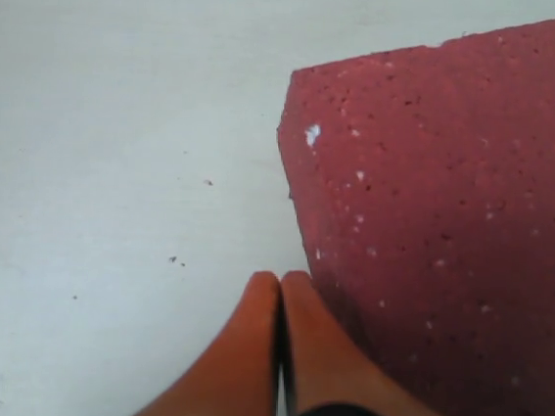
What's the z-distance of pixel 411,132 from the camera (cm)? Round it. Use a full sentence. Pixel 411,132 is at a depth of 11cm.
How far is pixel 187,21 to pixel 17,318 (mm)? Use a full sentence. Measured in 3D, the distance from pixel 187,21 to pixel 17,318 is 119mm.
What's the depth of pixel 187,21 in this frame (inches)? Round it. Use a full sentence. Pixel 187,21 appears at a camera distance of 7in.
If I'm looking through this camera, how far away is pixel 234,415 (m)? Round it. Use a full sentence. From the lens, pixel 234,415 is about 0.06m away.
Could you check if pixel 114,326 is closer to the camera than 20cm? yes
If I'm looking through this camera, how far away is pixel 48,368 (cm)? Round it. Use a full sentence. Measured from the camera, pixel 48,368 is 15cm away.
